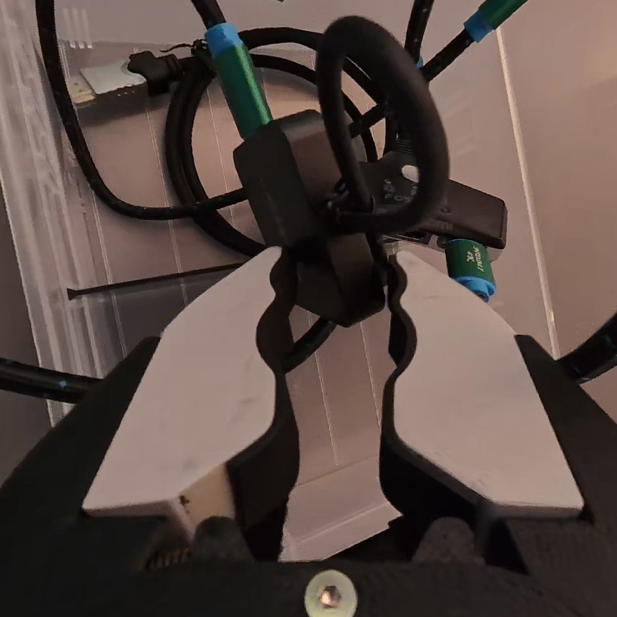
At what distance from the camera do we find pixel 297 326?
27.7 centimetres

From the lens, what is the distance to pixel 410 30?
16.5cm

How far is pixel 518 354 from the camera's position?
3.37 inches

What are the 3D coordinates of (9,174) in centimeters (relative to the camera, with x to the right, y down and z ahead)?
(-8.7, -4.1, 14.0)

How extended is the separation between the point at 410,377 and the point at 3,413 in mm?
220

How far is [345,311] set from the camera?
12.9cm

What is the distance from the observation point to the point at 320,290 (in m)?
0.14

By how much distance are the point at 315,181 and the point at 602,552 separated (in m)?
0.10

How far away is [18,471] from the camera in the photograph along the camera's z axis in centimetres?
7.3

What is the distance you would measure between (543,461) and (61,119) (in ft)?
0.79

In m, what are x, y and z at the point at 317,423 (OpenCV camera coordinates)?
(0.008, 0.069, 0.282)

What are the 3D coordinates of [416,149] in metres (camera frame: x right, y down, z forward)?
(0.020, -0.028, 0.076)

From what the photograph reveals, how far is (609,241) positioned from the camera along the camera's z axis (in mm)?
378

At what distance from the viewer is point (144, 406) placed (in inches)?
3.21

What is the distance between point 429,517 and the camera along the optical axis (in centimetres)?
7.1
